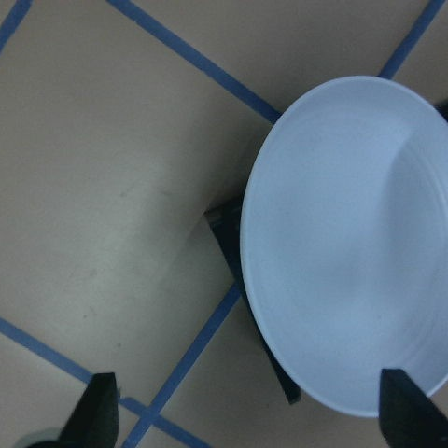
* **the plate at (x=365, y=231) z-depth:** 30.1 centimeters
* **Up/down (gripper camera) from the gripper's centerline to the plate at (x=365, y=231):** up
* **the plate at (x=365, y=231) offset from gripper (L/R):** right: 9.5 centimeters
